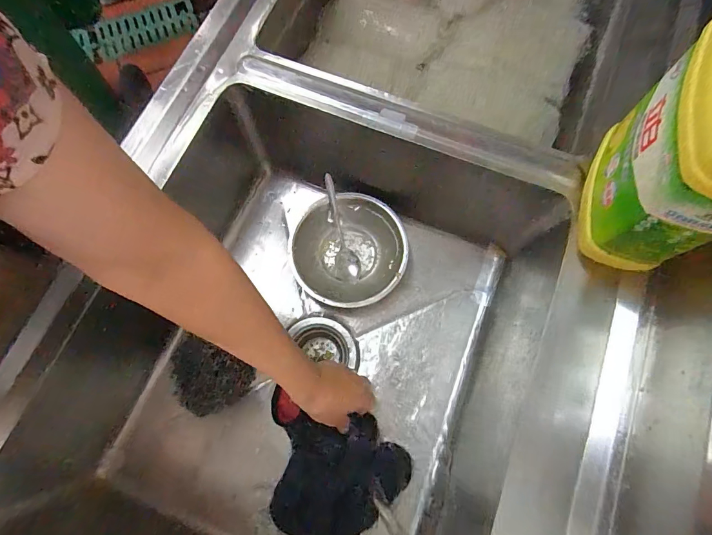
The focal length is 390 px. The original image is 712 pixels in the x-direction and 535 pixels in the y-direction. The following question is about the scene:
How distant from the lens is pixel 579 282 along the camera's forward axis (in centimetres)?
45.0

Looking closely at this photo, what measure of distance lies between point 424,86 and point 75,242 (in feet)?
1.662

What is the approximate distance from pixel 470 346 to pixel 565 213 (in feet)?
0.739

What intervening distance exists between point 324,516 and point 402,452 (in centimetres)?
12.5

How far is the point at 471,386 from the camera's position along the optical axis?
0.545m

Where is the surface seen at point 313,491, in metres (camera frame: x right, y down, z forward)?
(-0.056, 0.288, 0.516)

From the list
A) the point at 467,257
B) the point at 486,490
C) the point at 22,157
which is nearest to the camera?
the point at 22,157

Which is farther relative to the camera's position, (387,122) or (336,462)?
(336,462)

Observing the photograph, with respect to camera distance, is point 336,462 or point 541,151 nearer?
point 541,151

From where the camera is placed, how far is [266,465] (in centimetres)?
52.7

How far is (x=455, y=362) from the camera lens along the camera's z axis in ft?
1.820

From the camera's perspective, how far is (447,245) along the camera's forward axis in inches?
23.33

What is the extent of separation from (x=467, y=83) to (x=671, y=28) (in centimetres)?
38.6

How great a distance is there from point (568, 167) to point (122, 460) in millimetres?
638

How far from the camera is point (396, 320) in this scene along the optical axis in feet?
1.860

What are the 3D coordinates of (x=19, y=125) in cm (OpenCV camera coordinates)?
(-15.5, -6.6, 17.2)

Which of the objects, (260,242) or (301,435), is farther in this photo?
(260,242)

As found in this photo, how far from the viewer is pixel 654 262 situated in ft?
1.106

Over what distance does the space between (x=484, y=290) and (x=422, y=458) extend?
246mm

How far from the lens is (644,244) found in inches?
12.41

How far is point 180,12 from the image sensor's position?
1.458m

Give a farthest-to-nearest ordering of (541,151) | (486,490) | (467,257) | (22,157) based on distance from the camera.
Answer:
(467,257), (486,490), (541,151), (22,157)

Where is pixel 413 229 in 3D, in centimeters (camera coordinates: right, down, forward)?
(8.7, -5.9, 59.1)
